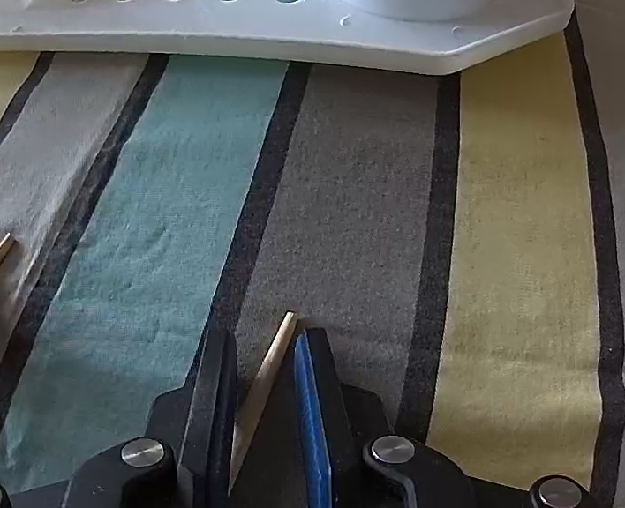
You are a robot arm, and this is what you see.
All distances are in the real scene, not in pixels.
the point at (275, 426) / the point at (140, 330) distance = 4.3 cm
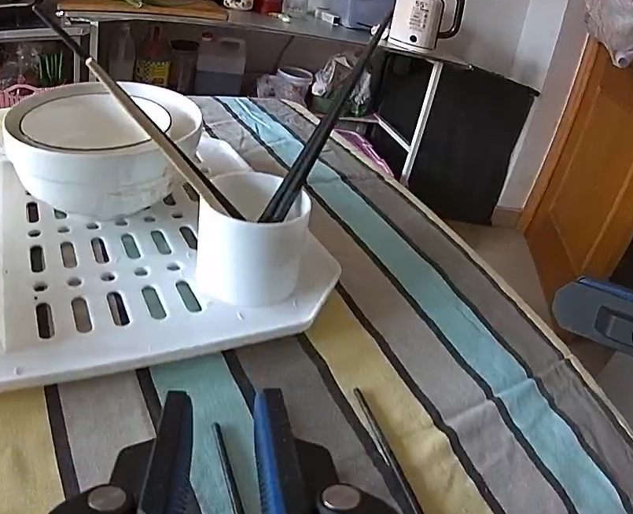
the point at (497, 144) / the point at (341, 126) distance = 72.4 cm
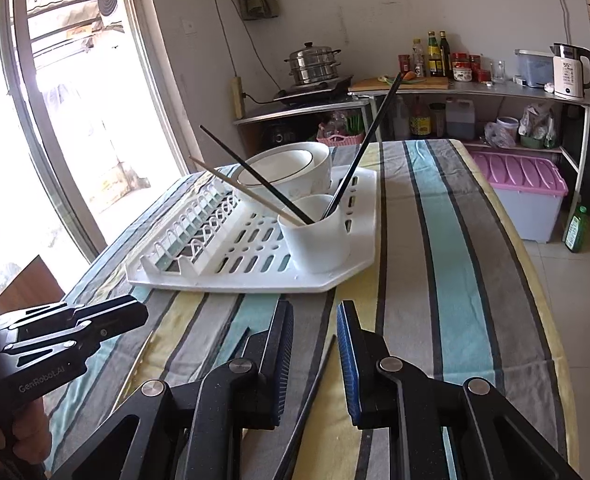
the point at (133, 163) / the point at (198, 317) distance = 342.6 cm
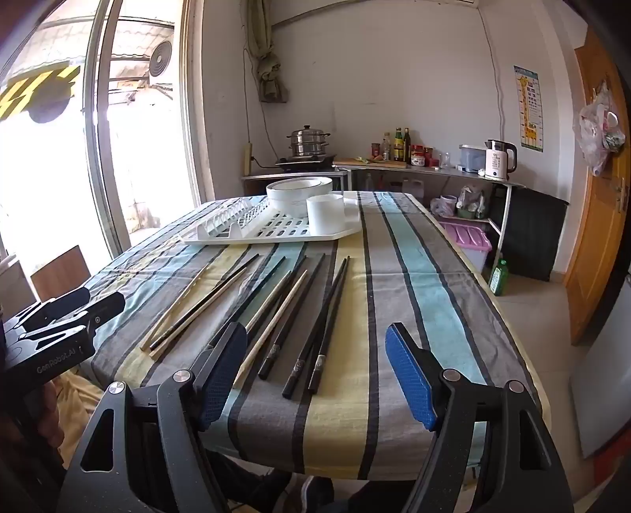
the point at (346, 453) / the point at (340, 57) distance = 211.4 cm
